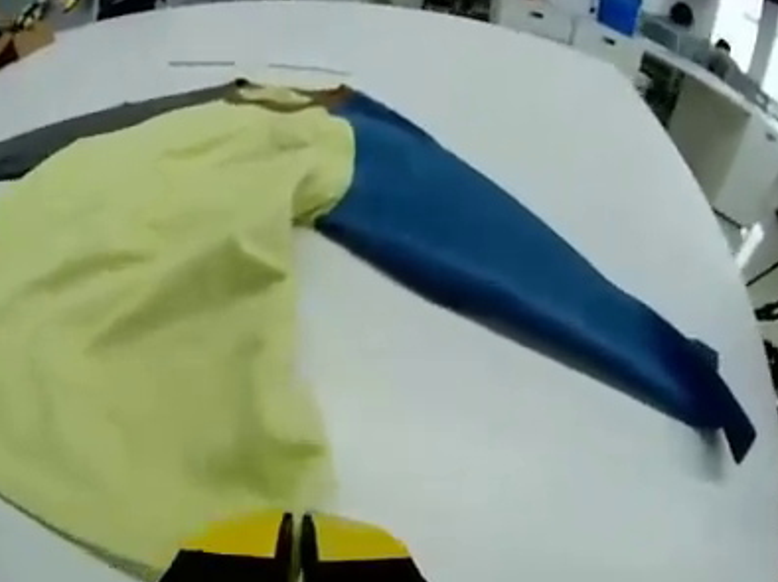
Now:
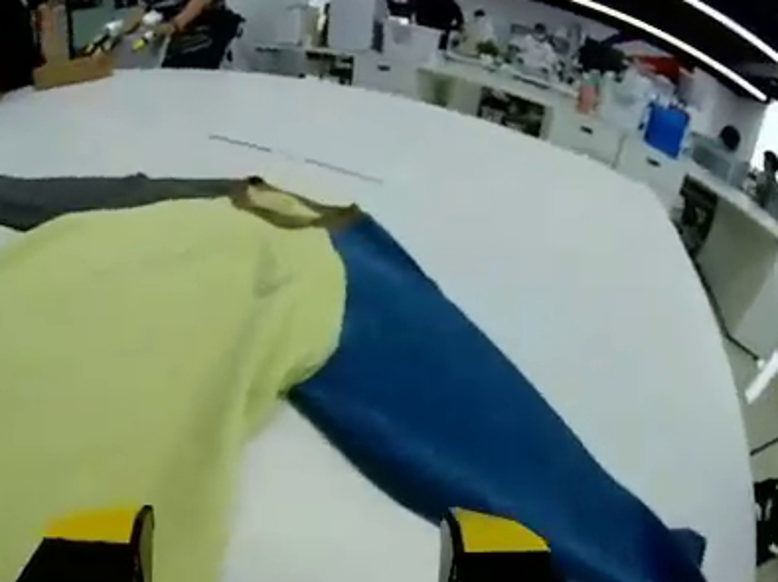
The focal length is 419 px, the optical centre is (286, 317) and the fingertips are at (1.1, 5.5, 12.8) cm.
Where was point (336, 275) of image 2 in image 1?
[344, 134]
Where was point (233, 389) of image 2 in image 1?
[267, 234]
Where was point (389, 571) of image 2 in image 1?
[453, 376]
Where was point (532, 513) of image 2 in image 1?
[558, 309]
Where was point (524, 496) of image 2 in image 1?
[548, 295]
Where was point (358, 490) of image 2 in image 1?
[401, 300]
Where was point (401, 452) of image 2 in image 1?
[433, 262]
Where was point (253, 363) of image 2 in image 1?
[286, 209]
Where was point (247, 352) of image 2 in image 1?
[277, 203]
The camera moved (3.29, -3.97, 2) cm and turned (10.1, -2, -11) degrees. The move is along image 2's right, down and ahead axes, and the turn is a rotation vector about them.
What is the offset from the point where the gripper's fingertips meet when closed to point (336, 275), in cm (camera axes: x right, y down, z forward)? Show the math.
Match in image 1: (344, 134)
Lens distortion: too large to triangulate
Estimated depth ≈ 29.6 cm
Right of the camera = (x − centre x) × depth ÷ focal length = (336 − 286) × 29.6 ÷ 419 = 3.5 cm
Down from the camera = (y − centre y) × depth ÷ focal length = (275 − 317) × 29.6 ÷ 419 = -3.0 cm
Offset = (right, down, depth) − fingertips = (3.5, -3.0, 29.6) − (1.1, 5.5, 12.8) = (2.4, -8.5, 16.8) cm
Between the fingers? no
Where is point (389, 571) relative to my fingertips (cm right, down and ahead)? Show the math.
Match in image 1: (453, 376)
Lens distortion: too large to triangulate
Estimated depth ≈ 15.2 cm
Right of the camera ≈ 4.5 cm
Down from the camera ≈ 10.9 cm
Offset = (right, down, depth) − fingertips = (4.5, 10.9, 15.2) − (1.1, 5.5, 12.8) = (3.4, 5.4, 2.4) cm
Between the fingers? no
